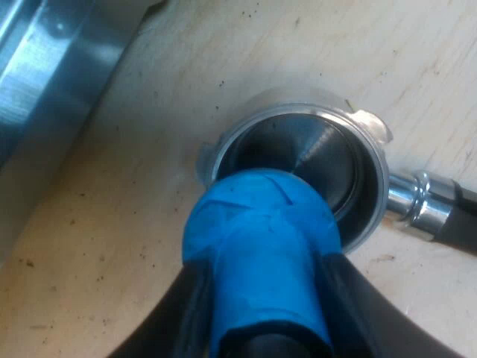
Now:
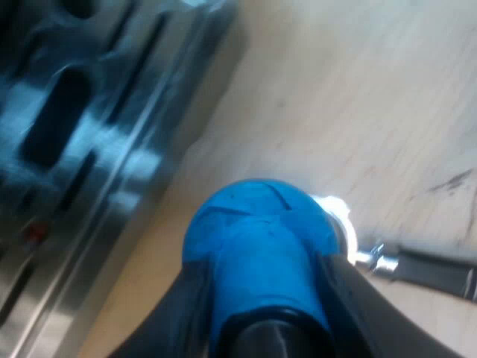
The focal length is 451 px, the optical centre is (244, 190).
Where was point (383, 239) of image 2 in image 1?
[434, 177]
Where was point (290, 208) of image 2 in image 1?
moved
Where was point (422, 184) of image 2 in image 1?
out of view
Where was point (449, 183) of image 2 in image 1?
out of view
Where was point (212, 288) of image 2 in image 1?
on the gripper
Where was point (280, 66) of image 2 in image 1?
out of view
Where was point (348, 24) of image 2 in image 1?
out of view
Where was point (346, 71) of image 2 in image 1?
out of view
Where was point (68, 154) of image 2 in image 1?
out of view
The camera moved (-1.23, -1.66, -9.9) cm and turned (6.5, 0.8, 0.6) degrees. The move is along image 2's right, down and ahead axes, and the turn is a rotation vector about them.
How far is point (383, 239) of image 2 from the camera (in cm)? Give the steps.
Match in image 1: (434, 177)
Lens distortion: small
Without the rotation = (434, 177) rotated by (-6.5, -0.8, -0.6) degrees = (427, 226)
Parallax in x = 427 - 383 = 44 px
Pixels from centre = 427 - 244 = 183 px
Depth = (focal length * move right - pixels from centre * move ahead) / parallax = (451 * (-1.23) - 183 * (-9.9)) / 44 = (-554.73 - (-1811.7)) / 44 = 1256.97 / 44 = 28.6 cm
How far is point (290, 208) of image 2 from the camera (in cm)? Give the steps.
Match in image 1: it moved, so can't triangulate
Depth ≈ 12.9 cm
